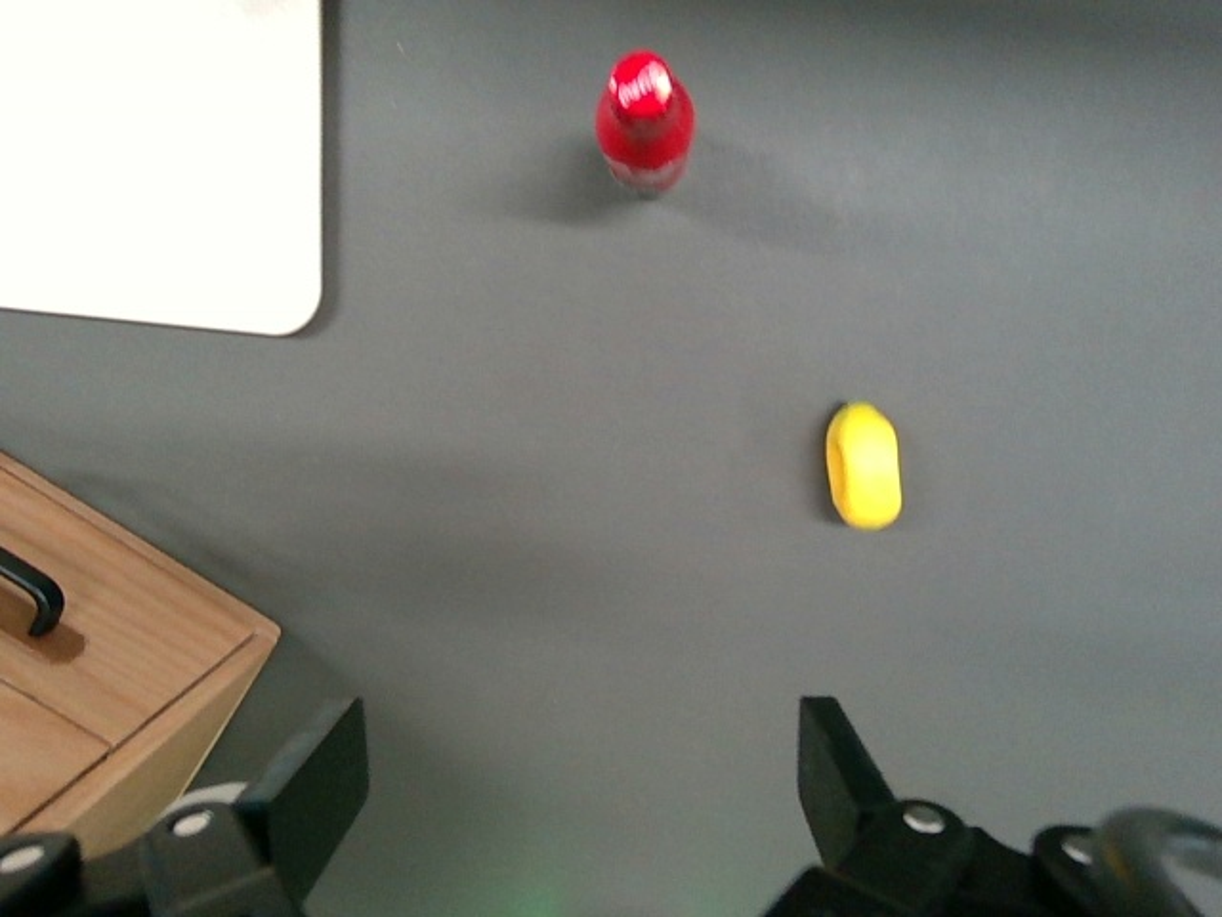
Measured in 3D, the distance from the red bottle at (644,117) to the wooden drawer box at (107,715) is 0.44 meters.
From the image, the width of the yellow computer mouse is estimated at 0.05 meters.
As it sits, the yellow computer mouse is 0.05 meters tall.
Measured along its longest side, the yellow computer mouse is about 0.08 meters.
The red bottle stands 0.18 meters high.
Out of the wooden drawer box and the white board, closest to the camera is the wooden drawer box.
